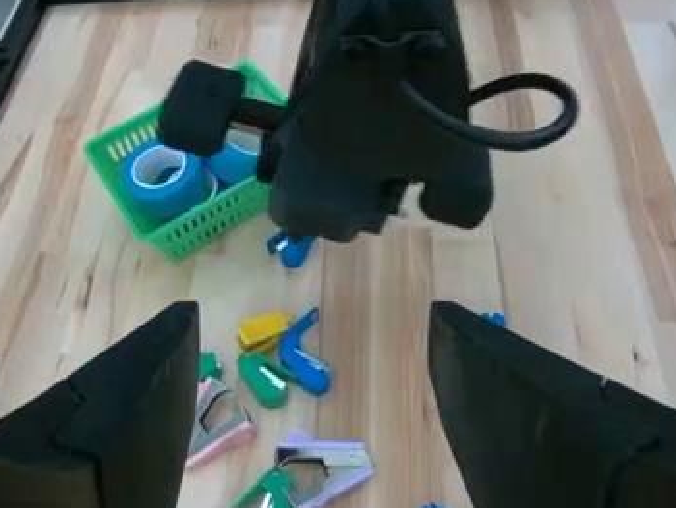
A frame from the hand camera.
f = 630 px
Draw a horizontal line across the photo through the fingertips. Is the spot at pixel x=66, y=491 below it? yes
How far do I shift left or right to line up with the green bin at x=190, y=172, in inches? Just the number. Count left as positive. 2.5
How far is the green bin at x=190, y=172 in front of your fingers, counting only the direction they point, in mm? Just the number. 349
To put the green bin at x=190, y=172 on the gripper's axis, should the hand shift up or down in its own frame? down
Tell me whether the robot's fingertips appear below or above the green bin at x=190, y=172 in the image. below
